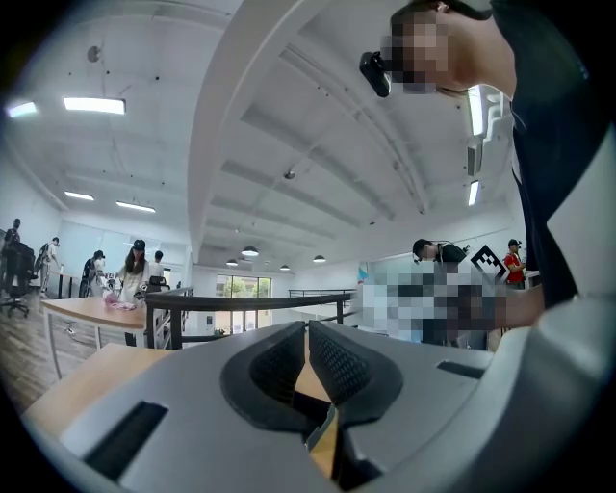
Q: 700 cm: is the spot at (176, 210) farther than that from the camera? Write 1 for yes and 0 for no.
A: 0
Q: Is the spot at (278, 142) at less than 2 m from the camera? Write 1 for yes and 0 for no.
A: 0
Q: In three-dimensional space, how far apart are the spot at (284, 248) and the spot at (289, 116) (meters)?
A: 6.61 m
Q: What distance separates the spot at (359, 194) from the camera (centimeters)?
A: 385 cm
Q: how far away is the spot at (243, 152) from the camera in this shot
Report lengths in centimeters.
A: 267 cm
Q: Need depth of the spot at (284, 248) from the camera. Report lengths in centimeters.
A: 807 cm
